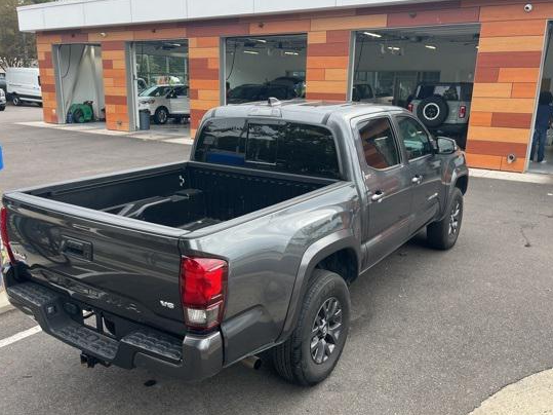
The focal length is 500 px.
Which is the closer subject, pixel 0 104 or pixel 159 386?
pixel 159 386

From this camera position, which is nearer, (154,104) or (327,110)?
(327,110)

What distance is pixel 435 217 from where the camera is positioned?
5505 millimetres

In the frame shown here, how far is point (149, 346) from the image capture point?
257cm

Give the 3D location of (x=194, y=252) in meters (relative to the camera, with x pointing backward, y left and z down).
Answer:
(-2.37, 0.39, 0.21)

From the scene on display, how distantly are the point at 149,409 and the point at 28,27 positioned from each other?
69.6ft

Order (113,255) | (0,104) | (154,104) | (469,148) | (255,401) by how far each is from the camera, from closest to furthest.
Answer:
(113,255) → (255,401) → (469,148) → (154,104) → (0,104)

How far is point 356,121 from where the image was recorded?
13.1ft

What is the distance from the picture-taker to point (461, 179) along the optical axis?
628cm

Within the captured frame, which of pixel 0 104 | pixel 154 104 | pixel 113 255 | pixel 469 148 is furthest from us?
pixel 0 104

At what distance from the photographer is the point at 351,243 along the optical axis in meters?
3.56

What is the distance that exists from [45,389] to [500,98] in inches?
432

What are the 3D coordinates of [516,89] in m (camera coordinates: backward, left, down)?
(-11.06, -5.29, -2.59)

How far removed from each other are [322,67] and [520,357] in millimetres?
11104

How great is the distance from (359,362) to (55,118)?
20314 mm

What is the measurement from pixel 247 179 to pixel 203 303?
1.93 metres

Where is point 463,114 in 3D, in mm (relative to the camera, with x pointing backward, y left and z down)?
(-14032, -5223, -2596)

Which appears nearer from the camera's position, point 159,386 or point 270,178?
point 159,386

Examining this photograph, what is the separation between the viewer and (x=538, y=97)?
11.0 meters

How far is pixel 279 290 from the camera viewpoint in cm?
283

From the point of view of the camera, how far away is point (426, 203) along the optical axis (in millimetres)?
5061

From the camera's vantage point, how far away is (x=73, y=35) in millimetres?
19234

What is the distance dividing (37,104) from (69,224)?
32.1 metres
